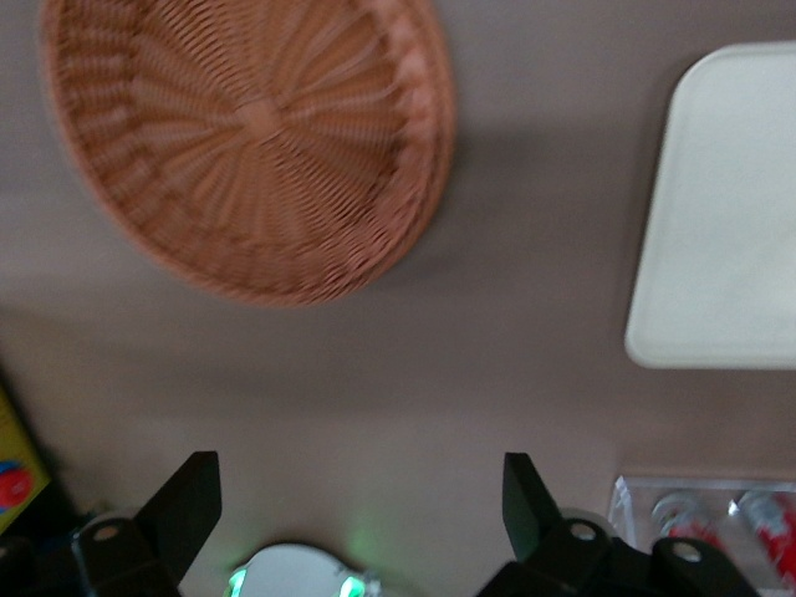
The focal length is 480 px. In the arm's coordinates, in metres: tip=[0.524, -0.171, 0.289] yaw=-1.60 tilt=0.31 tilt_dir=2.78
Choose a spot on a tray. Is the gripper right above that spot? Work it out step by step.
Tray: pixel (728, 224)
Going straight down, the gripper lands at: (415, 238)
Error right in the picture: about 0.253 m
Error up in the picture: about 0.001 m
Picture right, in the arm's axes = (cos(yaw), sin(yaw)) = (cos(-1.60), sin(-1.60)) = (-0.029, -1.000)
Picture up, in the arm's axes = (-sin(yaw), cos(yaw)) = (1.000, -0.029)
Move = error right * picture right + error up * picture up = 0.253 * (-0.029, -1.000) + 0.001 * (1.000, -0.029) = (-0.006, -0.253) m
New position = tip + move = (0.524, -0.171) + (-0.006, -0.253) = (0.518, -0.424) m
Distance to move = sqrt((-0.006)^2 + (-0.253)^2) = 0.253 m
Lined up (within 0.02 m)? 0.253 >= 0.02, so no
